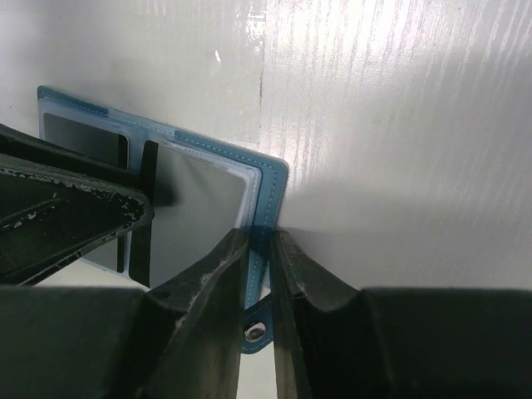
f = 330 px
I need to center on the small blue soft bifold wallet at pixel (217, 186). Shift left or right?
That's left.
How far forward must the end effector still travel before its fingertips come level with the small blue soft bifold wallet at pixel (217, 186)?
Roughly 0.7 in.
